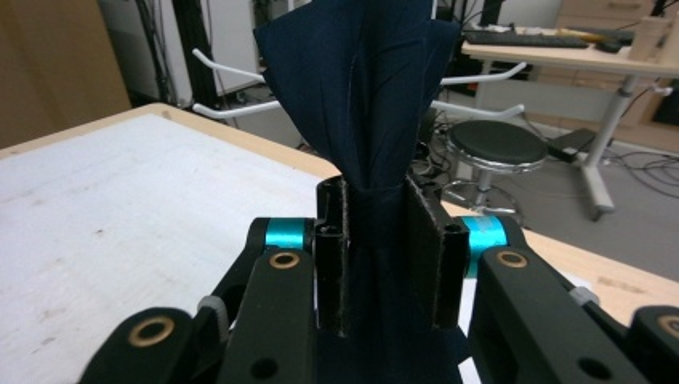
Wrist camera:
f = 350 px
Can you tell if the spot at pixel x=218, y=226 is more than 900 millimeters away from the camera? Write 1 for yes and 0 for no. 0
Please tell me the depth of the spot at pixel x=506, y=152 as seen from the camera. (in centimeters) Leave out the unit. 106.7
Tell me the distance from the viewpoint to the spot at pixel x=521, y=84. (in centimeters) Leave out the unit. 164.5
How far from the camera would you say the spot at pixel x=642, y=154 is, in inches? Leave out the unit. 78.1
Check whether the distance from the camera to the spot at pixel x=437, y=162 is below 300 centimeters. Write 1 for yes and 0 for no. 1
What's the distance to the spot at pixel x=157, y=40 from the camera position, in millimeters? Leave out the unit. 1249
